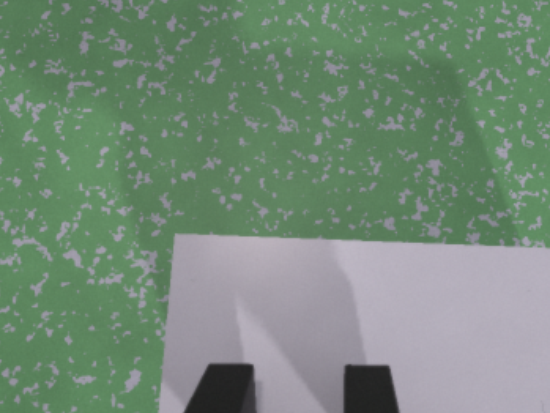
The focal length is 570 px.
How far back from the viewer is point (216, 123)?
0.694ft

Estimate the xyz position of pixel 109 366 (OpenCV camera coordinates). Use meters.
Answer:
(-0.053, 0.052, 0.191)

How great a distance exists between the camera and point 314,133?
20.9 centimetres

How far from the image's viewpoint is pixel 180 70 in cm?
21.8

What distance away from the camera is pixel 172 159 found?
0.209 meters

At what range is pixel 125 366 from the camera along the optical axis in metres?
0.191

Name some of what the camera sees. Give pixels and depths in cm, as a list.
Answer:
- block (442, 331): 13.0 cm

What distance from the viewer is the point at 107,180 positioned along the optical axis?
208 millimetres

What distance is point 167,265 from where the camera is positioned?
19.9 centimetres

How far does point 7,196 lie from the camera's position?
0.682 ft
